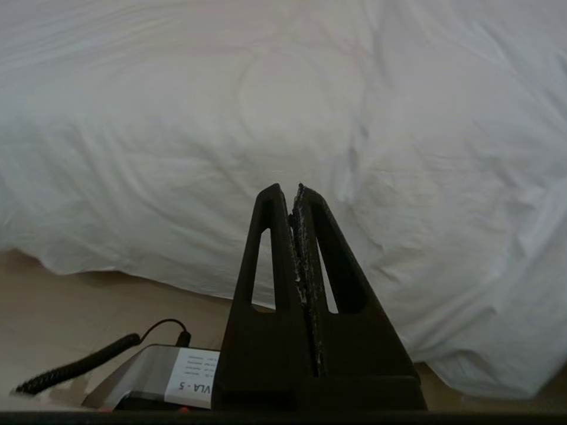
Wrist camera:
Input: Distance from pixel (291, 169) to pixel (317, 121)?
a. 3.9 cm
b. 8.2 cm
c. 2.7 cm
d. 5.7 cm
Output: b
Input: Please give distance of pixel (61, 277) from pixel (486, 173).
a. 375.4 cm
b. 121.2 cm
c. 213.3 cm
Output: b
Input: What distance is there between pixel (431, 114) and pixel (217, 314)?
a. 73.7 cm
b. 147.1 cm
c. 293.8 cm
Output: a
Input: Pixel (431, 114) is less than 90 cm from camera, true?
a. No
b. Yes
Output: b
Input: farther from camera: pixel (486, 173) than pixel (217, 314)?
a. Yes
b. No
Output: b
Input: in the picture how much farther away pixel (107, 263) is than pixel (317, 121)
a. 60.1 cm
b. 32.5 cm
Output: b
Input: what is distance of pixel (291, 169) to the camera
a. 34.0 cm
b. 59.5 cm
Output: b
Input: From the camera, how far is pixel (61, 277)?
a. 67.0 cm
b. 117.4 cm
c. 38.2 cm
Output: b
